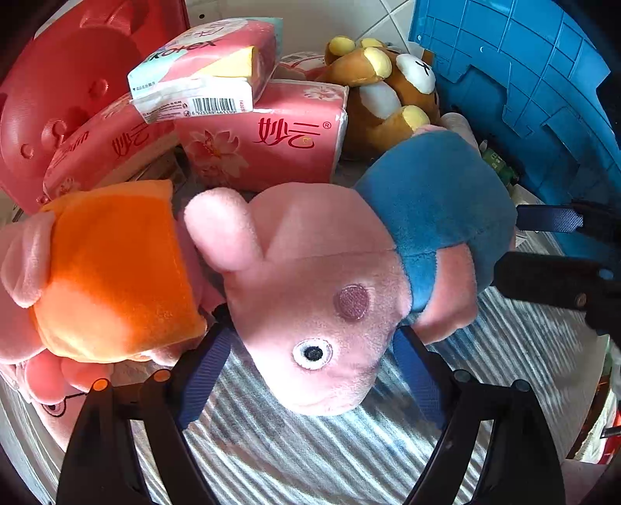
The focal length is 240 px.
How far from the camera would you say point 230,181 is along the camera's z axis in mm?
174

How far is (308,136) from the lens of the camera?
0.414 feet

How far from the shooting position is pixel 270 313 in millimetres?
91

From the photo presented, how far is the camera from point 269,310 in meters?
0.09

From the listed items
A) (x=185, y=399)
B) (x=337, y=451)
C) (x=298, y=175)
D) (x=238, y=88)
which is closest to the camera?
(x=185, y=399)

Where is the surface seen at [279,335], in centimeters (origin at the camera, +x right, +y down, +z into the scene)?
(-1.2, 2.9, 9.1)

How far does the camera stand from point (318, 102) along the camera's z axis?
112 millimetres

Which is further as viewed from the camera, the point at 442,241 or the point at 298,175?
the point at 298,175

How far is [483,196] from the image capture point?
93 mm

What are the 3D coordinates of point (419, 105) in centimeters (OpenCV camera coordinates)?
(10.6, -15.1, 17.6)

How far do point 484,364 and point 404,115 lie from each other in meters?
0.20

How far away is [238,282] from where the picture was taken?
0.09 m

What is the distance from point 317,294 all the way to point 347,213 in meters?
0.04

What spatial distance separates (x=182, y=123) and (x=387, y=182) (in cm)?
13.4

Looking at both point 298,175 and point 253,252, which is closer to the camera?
point 253,252

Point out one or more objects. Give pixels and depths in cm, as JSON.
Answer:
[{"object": "blue shirt", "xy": [443, 194], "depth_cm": 9.6}]

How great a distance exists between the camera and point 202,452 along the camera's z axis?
106mm

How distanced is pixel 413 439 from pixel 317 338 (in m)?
0.11
